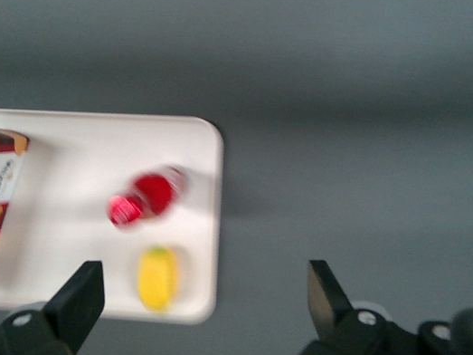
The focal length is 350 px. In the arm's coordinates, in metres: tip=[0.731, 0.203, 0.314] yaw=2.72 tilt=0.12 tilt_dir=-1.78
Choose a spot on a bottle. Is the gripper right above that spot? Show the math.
Bottle: at (150, 194)
Spot straight below the gripper: (224, 185)
Error right in the picture ≈ -0.077 m
Error up in the picture ≈ 0.003 m
Picture right, in the arm's axes = (cos(yaw), sin(yaw)) = (cos(2.72), sin(2.72)) = (-0.912, 0.409)
Picture up, in the arm's axes = (-sin(yaw), cos(yaw)) = (-0.409, -0.912)
Move = error right × picture right + error up × picture up = -0.077 × (-0.912, 0.409) + 0.003 × (-0.409, -0.912) = (0.069, -0.034) m
New position = tip + move = (0.731, 0.203) + (0.069, -0.034) = (0.800, 0.169) m
Distance to move = √(0.069² + (-0.034)²) = 0.077 m
Lined up (within 0.02 m)? 0.077 ≥ 0.02, so no
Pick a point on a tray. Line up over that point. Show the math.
Tray: at (84, 156)
Spot straight below the gripper: (224, 185)
Error right in the picture ≈ -0.189 m
Error up in the picture ≈ 0.042 m
Picture right, in the arm's axes = (cos(yaw), sin(yaw)) = (cos(2.72), sin(2.72)) = (-0.912, 0.409)
Picture up, in the arm's axes = (-sin(yaw), cos(yaw)) = (-0.409, -0.912)
Move = error right × picture right + error up × picture up = -0.189 × (-0.912, 0.409) + 0.042 × (-0.409, -0.912) = (0.155, -0.116) m
New position = tip + move = (0.731, 0.203) + (0.155, -0.116) = (0.886, 0.087) m
Distance to move = √(0.155² + (-0.116)²) = 0.194 m
Lined up already (within 0.02 m)? 0.194 ≥ 0.02, so no
